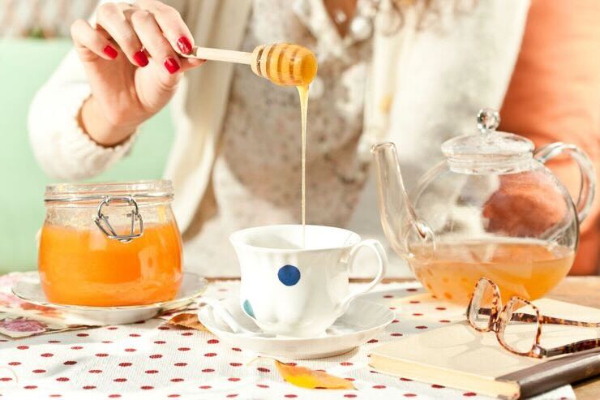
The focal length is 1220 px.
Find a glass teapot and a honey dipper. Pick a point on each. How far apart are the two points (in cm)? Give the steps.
Glass teapot: at (485, 214), depth ≈ 104.5 cm
Honey dipper: at (268, 61), depth ≈ 96.5 cm
Difference across the image ≈ 22.1 cm
Depth difference = 104.5 - 96.5 = 8.0 cm
Straight-line distance = √(difference across the image² + depth difference²) = √(22.1² + 8.0²) = 23.5 cm
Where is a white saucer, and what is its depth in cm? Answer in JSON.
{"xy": [113, 312], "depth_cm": 99.5}
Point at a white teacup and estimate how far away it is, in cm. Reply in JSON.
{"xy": [299, 275], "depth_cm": 91.0}
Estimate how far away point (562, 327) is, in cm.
94.4
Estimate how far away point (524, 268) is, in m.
1.027
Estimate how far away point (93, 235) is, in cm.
99.5
